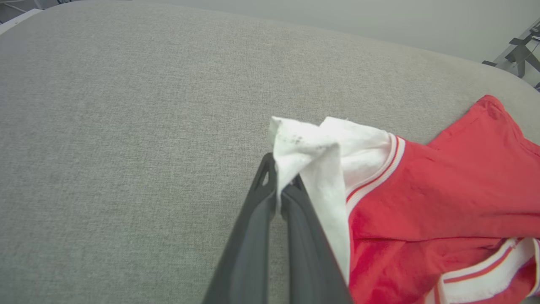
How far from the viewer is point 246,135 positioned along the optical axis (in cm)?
19.3

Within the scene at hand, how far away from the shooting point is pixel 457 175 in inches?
7.62

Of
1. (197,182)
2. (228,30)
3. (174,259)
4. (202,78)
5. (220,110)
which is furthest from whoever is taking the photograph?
(228,30)

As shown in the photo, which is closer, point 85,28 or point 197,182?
point 197,182

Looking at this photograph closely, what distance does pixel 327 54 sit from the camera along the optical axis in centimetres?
30.4

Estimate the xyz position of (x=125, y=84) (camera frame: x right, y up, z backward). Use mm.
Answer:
(-146, 61, -206)

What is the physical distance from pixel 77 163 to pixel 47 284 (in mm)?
82

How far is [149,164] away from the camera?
6.46 inches

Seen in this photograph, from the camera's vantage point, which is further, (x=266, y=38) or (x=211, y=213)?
(x=266, y=38)

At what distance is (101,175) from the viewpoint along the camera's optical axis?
0.503ft

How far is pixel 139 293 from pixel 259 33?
1.076ft

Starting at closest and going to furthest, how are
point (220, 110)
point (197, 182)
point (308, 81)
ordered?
point (197, 182) → point (220, 110) → point (308, 81)

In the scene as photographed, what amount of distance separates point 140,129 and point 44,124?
8.1 cm

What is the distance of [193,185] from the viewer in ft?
0.529

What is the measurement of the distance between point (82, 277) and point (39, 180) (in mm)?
81

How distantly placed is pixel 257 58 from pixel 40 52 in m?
0.252

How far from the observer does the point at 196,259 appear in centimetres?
13.9

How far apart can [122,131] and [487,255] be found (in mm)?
341

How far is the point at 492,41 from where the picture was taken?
614 millimetres

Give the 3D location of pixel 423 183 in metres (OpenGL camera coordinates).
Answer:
(0.134, -0.033, -0.176)

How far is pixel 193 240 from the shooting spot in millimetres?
144

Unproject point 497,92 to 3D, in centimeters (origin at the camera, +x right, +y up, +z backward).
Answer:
(41.6, 9.5, -35.3)

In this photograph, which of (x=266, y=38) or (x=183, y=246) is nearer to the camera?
(x=183, y=246)
